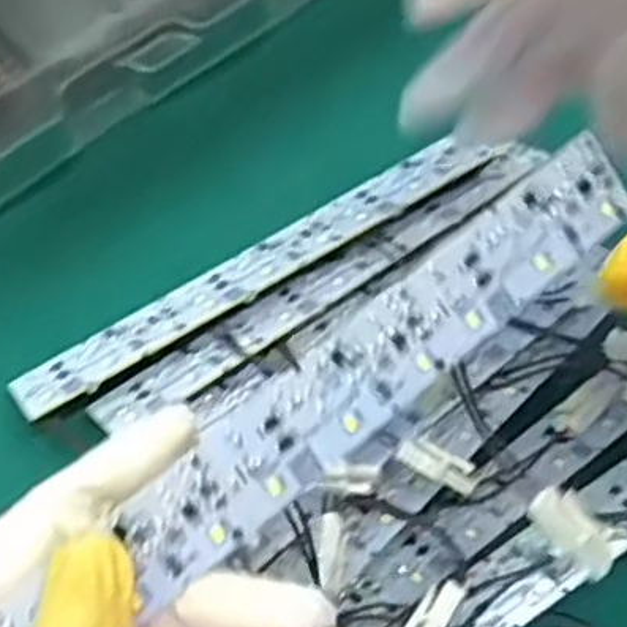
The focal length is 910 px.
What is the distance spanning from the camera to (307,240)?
1.103 feet

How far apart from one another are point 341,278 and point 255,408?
0.13 metres

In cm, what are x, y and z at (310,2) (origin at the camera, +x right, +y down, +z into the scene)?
(-0.3, -12.2, 38.6)

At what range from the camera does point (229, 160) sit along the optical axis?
37.7cm

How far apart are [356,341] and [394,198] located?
135mm

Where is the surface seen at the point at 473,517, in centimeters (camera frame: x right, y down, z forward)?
(5.2, 6.8, 30.9)

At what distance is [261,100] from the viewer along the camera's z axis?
1.248ft

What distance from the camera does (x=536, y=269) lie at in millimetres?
239

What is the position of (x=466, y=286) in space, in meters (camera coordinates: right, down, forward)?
(0.036, -0.006, 0.232)

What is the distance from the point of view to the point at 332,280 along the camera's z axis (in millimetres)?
332

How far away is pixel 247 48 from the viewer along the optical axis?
372 mm

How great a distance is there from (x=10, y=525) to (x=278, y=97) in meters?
0.24

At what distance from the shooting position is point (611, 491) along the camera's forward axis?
32.7 cm

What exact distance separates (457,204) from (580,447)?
9.7 cm

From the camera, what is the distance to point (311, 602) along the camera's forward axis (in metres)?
0.20

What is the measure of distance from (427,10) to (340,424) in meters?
0.11

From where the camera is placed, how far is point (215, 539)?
0.20 m
